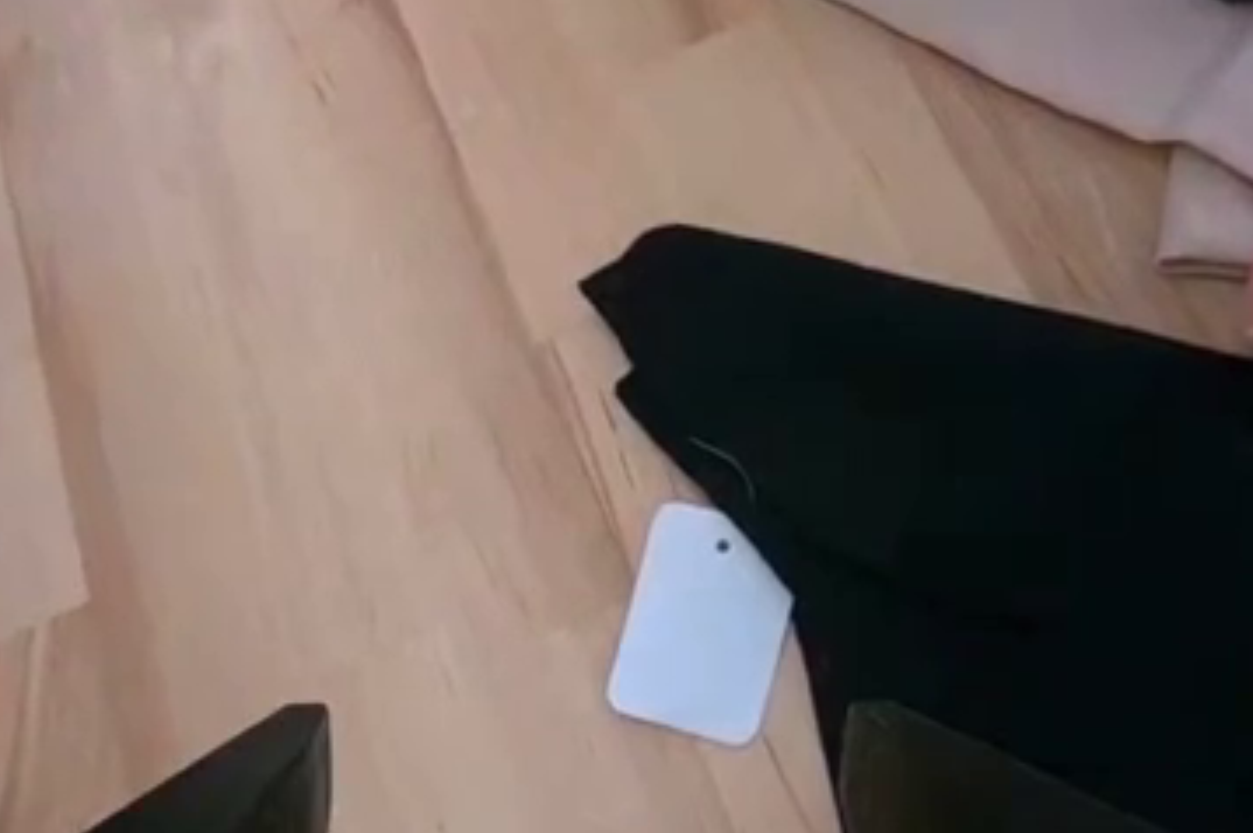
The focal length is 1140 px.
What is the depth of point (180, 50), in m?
0.37
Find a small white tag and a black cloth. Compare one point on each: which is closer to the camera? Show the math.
Small white tag: pixel (705, 621), depth ≈ 26.3 cm
Black cloth: pixel (1219, 575), depth ≈ 23.2 cm
Comparison: 23.2 < 26.3
Answer: black cloth
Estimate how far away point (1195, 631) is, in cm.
23.1
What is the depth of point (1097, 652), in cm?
23.6
